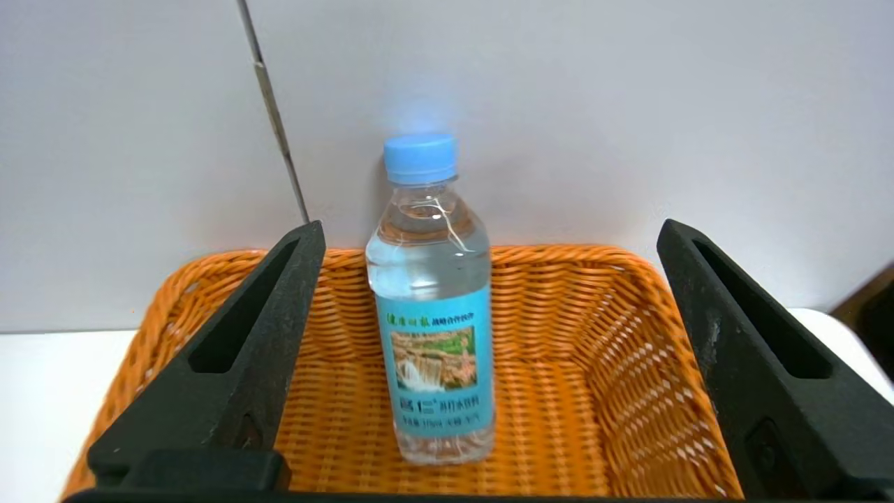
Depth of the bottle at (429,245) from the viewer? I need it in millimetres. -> Around 217mm.
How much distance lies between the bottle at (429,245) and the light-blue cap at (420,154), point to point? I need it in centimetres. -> Around 4.4cm, point to point.
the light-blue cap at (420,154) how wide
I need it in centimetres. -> Looks like 2.5cm.
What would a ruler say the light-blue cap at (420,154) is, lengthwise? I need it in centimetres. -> Best guess, 3.6cm.
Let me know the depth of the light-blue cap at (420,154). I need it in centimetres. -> 22.0cm from the camera.
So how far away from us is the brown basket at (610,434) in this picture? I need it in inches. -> Approximately 11.0in.
